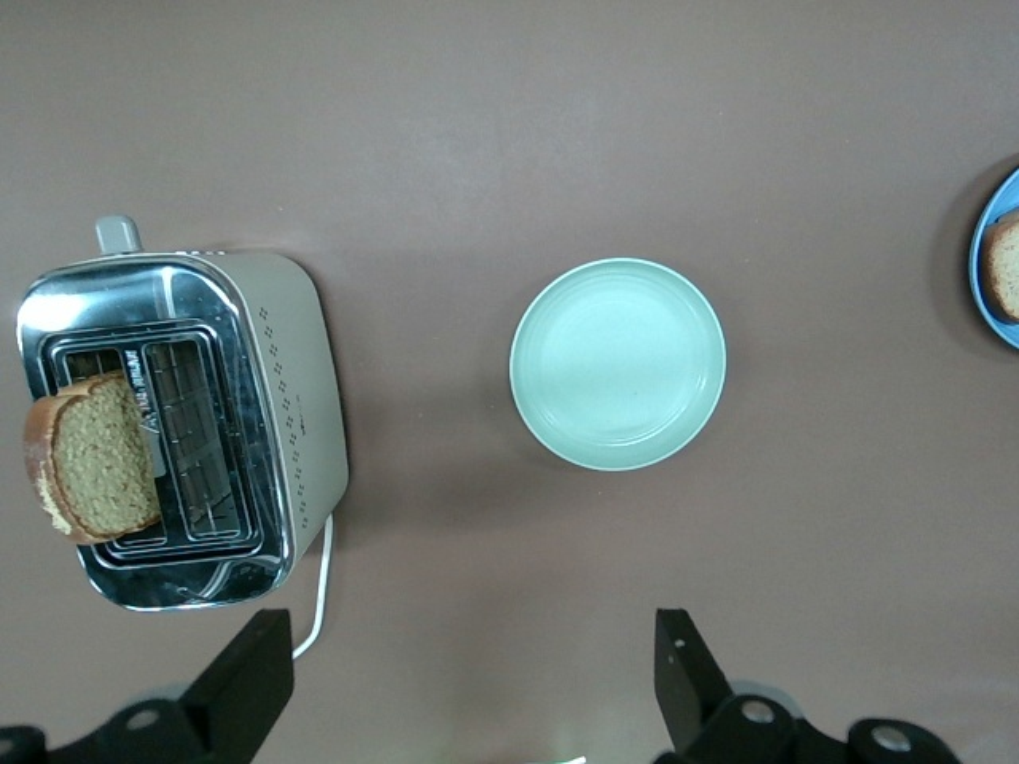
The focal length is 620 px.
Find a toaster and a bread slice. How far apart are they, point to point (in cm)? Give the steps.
Toaster: at (217, 341), depth ≈ 40.1 cm
Bread slice: at (86, 449), depth ≈ 38.8 cm
Offset in the image plane ≈ 10.4 cm
Depth offset = 40.1 - 38.8 = 1.3 cm
Straight-line distance = sqrt(offset in the image plane^2 + depth offset^2) = sqrt(10.4^2 + 1.3^2) = 10.5 cm
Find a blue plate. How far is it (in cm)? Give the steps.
Pixel: (616, 358)
Edge pixels: (510, 364), (725, 364)
Apparent size = 725 - 510 = 215 px
Actual size ≈ 20.0 cm
Distance from the camera = focal length * actual size / apparent size = 620 * 20.0 / 215 = 57.7 cm
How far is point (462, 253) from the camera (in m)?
0.567
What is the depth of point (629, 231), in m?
0.564
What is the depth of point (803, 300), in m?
0.580
